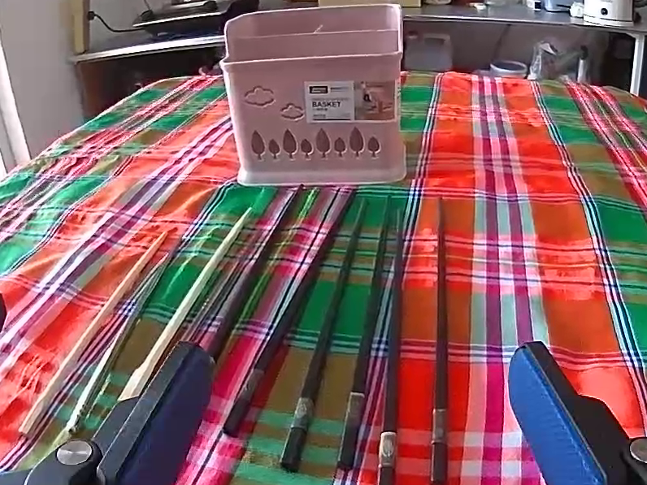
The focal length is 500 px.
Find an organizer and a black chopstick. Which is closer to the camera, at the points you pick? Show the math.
Organizer: at (311, 78), depth ≈ 37.9 cm
Black chopstick: at (293, 448), depth ≈ 20.0 cm
Compare the depths: 20.0 < 37.9
Closer to the camera: black chopstick
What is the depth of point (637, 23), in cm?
114.5
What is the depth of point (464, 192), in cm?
38.6
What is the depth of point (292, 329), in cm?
27.1
